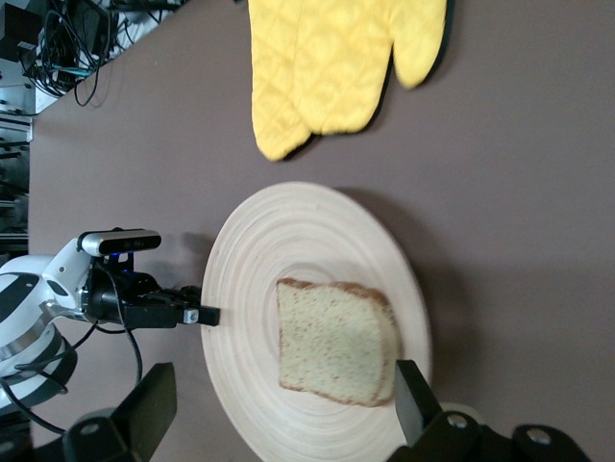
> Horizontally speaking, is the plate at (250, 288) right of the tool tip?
No.
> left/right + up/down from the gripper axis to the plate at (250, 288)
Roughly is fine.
Left: 6 centimetres; down: 4 centimetres.
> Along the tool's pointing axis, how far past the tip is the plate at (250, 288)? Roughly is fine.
About 28 centimetres.
